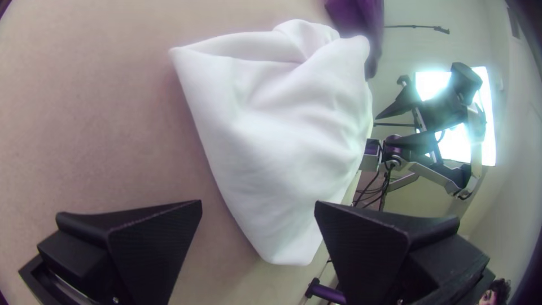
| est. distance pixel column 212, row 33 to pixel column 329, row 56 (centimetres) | 11 |
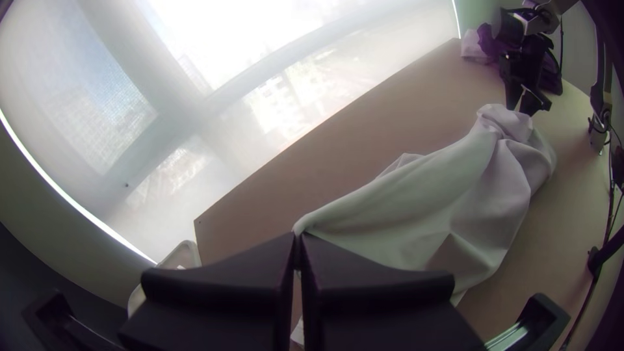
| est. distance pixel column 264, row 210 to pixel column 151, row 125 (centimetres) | 42 |
